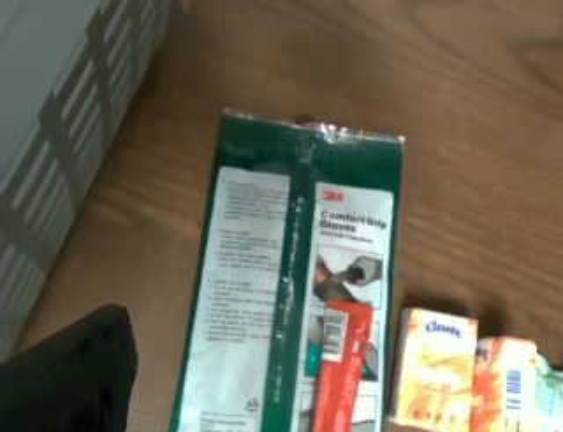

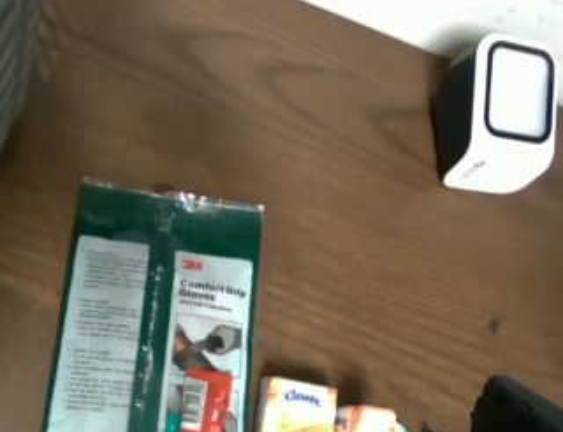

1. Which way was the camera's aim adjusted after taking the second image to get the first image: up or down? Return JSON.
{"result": "down"}
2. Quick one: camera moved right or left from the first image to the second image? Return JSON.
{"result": "right"}
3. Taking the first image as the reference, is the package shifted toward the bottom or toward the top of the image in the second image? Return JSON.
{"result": "toward the bottom"}
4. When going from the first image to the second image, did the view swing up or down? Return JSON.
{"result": "up"}
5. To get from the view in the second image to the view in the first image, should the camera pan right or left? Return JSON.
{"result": "left"}
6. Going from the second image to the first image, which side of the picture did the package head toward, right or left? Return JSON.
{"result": "right"}
